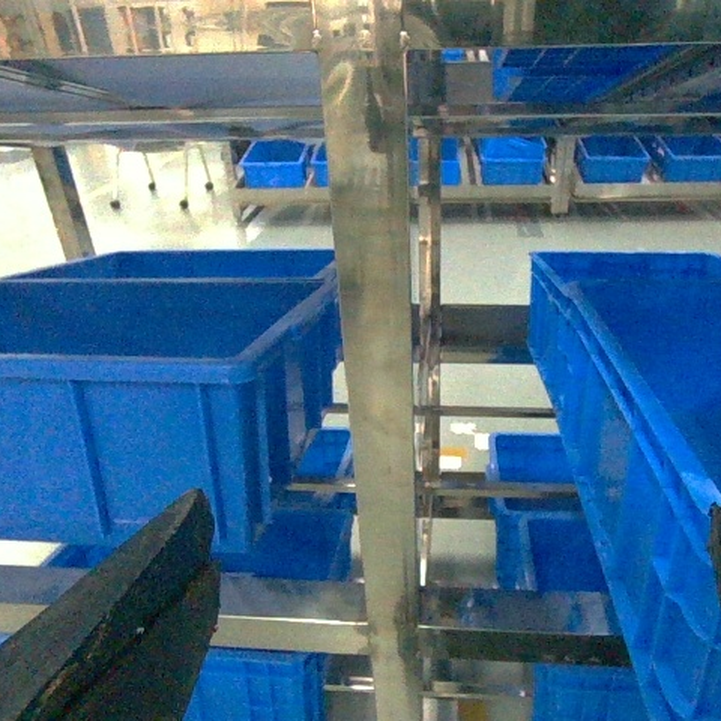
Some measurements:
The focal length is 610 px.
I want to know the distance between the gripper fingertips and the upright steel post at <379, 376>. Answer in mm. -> 228 mm.
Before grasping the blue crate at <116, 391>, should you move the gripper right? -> No.
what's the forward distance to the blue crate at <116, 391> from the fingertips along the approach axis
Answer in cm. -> 30.9 cm.
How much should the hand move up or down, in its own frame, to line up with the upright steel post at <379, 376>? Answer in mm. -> Down by 98 mm.
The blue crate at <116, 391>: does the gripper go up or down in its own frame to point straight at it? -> Down.
